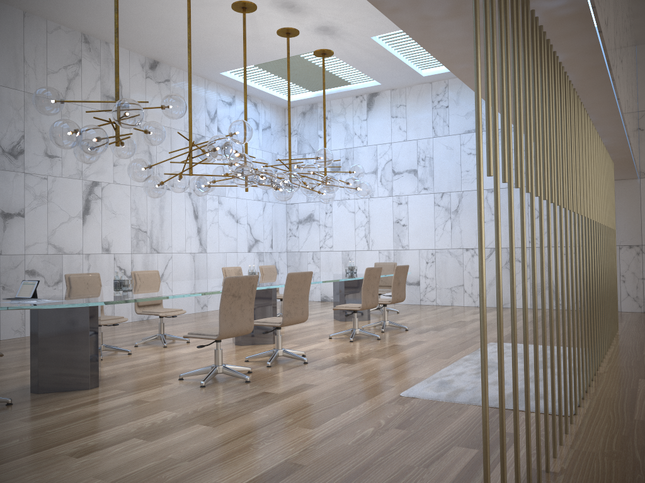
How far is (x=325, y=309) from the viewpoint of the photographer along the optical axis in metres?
11.9

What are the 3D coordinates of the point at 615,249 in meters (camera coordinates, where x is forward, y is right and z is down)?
(7.93, 4.15, 0.11)

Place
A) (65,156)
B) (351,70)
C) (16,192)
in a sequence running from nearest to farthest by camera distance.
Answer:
(16,192)
(65,156)
(351,70)

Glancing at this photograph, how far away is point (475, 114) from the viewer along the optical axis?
1.98 meters

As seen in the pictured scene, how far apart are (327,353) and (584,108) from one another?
12.4 ft

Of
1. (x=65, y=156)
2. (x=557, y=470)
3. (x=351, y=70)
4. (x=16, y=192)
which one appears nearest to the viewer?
(x=557, y=470)

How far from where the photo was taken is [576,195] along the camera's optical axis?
4.36 m

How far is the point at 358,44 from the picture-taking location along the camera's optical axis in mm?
10168

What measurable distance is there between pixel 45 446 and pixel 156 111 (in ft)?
27.5

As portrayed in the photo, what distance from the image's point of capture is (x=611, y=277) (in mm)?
7299

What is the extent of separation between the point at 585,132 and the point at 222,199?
342 inches

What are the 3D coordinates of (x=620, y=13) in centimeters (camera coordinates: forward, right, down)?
(538, 286, -220)

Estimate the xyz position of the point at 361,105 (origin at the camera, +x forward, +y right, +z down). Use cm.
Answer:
(1342, 95, -328)

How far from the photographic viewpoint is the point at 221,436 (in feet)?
12.0

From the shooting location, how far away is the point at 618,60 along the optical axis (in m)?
4.95

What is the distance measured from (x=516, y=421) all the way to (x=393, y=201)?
35.3 ft

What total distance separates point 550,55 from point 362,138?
10.1 metres

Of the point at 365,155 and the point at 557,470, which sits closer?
the point at 557,470

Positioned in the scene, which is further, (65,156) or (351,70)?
(351,70)

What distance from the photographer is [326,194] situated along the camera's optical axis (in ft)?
28.3

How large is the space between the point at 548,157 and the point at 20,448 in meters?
3.65

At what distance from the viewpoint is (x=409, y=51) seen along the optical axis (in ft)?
35.7

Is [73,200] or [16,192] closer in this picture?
[16,192]
